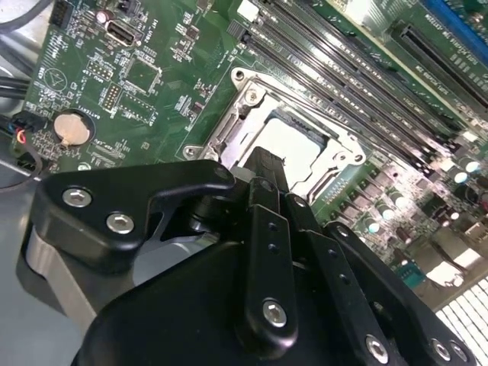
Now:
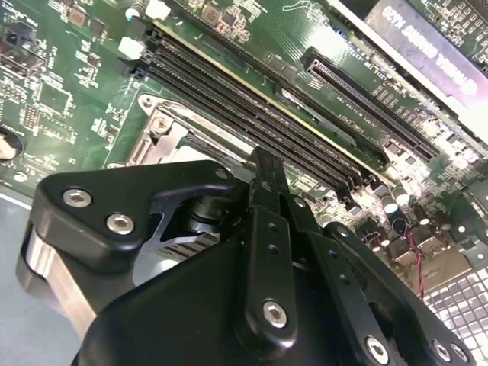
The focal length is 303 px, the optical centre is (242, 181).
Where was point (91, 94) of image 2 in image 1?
[182, 69]
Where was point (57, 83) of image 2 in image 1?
[149, 58]
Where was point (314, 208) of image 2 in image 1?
[386, 185]
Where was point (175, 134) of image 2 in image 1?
[266, 107]
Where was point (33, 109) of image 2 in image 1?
[117, 87]
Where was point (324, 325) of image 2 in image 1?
on the gripper
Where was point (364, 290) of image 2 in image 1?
on the gripper
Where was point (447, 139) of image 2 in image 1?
out of view
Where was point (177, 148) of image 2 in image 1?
[265, 122]
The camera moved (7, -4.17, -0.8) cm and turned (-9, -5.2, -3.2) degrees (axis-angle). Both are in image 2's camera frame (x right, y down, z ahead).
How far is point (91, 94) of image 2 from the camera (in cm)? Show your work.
Match in image 1: (182, 69)
Lens distortion: small
Corrected for the turn = (182, 69) rotated by (9, 5.2, 3.2) degrees = (215, 10)
Parallax in x = 215 - 91 = 124 px
Pixels from centre = 215 - 242 = -27 px
Depth = (focal length · move right - pixels from centre · move ahead) / parallax = (303 · 7 - (-27) · (-0.8)) / 124 = (2121 - 21.6) / 124 = 2099.4 / 124 = 16.9 cm
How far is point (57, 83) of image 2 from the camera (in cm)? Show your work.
Match in image 1: (149, 58)
Lens distortion: small
Corrected for the turn = (149, 58) rotated by (9, 5.2, 3.2) degrees = (181, -3)
Parallax in x = 181 - 57 = 124 px
Pixels from centre = 181 - 242 = -61 px
Depth = (focal length · move right - pixels from centre · move ahead) / parallax = (303 · 7 - (-61) · (-0.8)) / 124 = (2121 - 48.8) / 124 = 2072.2 / 124 = 16.7 cm
